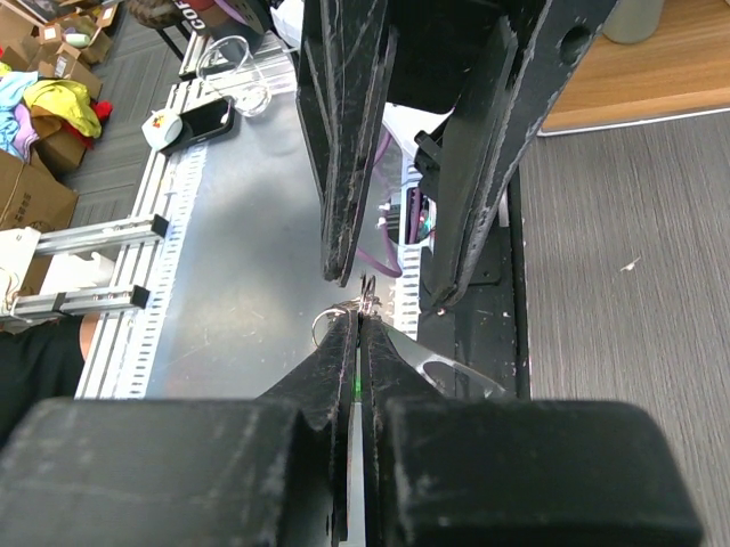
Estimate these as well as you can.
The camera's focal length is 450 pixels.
the depth at point 33,225? Answer in centimeters. A rough figure will do. Just the number.
194
what is distance of point 1,360 to the camera
Answer in centimeters. A rough figure will do. Just the number.
73
Which would the camera see as farther away: point 184,318 or point 503,260?
point 184,318
Which one is more distant from the lens: point 690,79 or point 234,272?
point 234,272
From this vantage point, how far off is point 280,325? Answer in centimeters. A rough figure will do. Just the number.
55
